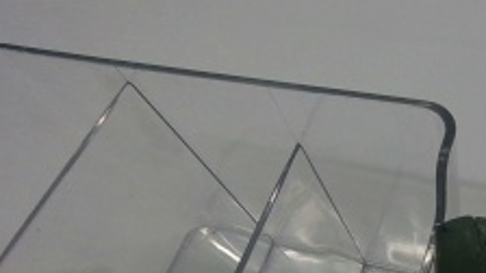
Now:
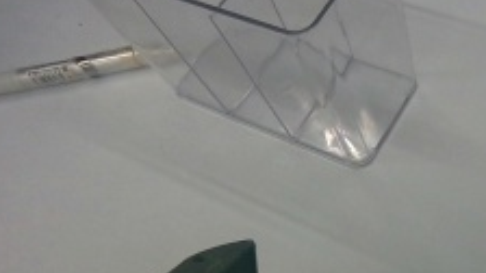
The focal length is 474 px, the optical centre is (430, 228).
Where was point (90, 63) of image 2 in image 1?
out of view
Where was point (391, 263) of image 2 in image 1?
out of view
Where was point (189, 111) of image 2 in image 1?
out of view
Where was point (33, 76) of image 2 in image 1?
out of view
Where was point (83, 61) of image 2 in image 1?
out of view
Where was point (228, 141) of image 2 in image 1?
out of view
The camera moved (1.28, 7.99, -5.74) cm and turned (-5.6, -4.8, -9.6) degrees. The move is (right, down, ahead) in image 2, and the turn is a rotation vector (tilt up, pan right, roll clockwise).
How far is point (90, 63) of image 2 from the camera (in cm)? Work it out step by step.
In image 1: out of view, so can't triangulate
Depth ≈ 27.2 cm
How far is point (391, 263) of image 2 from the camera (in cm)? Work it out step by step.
In image 1: out of view, so can't triangulate
Depth ≈ 21.0 cm
